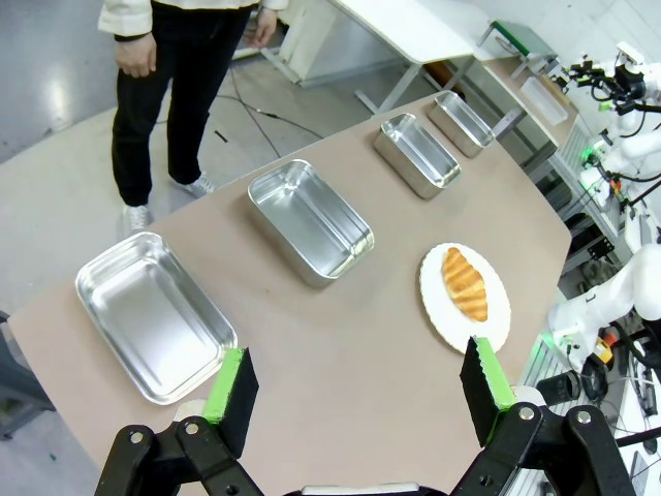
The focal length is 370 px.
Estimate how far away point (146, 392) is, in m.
0.37
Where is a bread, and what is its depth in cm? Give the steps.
Location: (465, 284)
Opposite edges: (450, 248), (479, 321)
Apparent span = sqrt((479 - 450)^2 + (321 - 248)^2) = 79 px
True span: about 14.8 cm
Depth = focal length * true span / apparent span = 370 * 14.8 / 79 = 69.3 cm
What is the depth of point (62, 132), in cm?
129.0
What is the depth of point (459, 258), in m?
0.68
